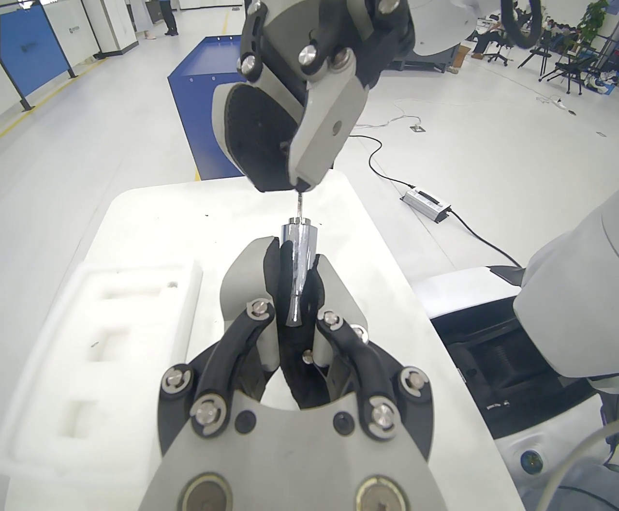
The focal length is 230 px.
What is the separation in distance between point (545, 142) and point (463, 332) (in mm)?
2936

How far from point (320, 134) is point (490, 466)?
40.2 centimetres

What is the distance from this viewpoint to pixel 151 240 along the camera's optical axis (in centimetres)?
47.2

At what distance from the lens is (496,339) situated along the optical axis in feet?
2.083

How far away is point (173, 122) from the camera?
2.302m

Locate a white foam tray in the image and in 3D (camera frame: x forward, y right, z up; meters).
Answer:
(96, 314), at (0.336, -0.301, -0.083)

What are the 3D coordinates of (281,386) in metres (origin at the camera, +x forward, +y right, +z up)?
(0.306, -0.020, -0.169)

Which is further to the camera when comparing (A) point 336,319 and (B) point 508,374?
(B) point 508,374

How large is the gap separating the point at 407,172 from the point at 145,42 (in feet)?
21.125

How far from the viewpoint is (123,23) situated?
394.4 cm

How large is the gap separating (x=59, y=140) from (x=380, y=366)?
11.133 feet

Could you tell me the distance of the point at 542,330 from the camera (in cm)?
32.7

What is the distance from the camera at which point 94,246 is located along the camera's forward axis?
0.460 meters

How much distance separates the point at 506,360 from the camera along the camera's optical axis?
1.973 feet

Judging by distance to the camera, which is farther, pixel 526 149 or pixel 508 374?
pixel 526 149

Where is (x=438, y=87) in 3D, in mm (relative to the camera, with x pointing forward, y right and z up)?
(3159, 2049, 2476)

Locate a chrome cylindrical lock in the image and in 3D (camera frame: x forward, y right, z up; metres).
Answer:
(299, 242), at (0.111, 0.002, 0.008)

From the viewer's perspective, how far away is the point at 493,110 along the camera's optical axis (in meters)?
2.670

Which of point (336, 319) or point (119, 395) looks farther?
point (119, 395)
